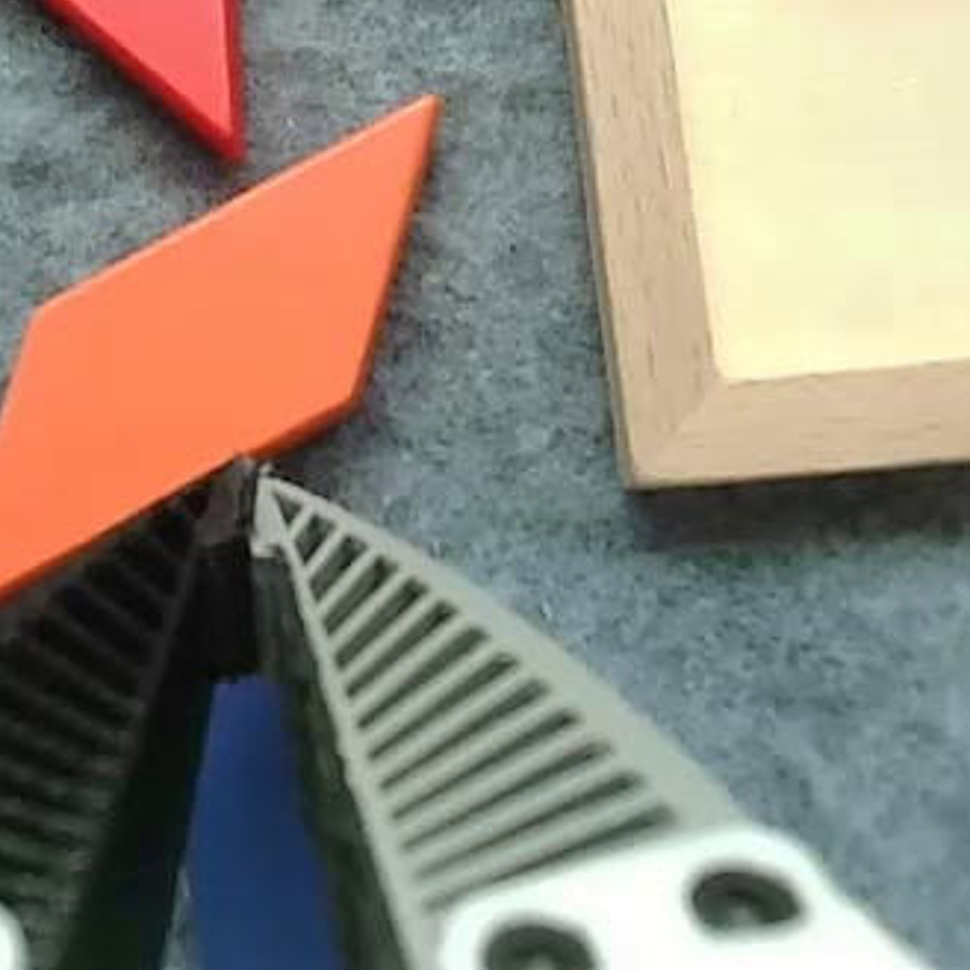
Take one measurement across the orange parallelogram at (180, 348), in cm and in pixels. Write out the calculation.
Physical span: about 2.4 cm
Edge pixels: (131, 257), (240, 456)
Span in the image = sqrt((240 - 131)^2 + (456 - 257)^2) = 227 px
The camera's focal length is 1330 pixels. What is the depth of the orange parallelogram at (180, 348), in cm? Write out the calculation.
Distance = focal length * physical span / span in the image = 1330 * 2.4 / 227 = 14.1 cm
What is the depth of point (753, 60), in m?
0.14
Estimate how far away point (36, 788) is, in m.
0.09
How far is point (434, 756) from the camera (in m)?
0.09
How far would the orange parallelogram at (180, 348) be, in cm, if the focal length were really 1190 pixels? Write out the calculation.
Distance = focal length * physical span / span in the image = 1190 * 2.4 / 227 = 12.6 cm
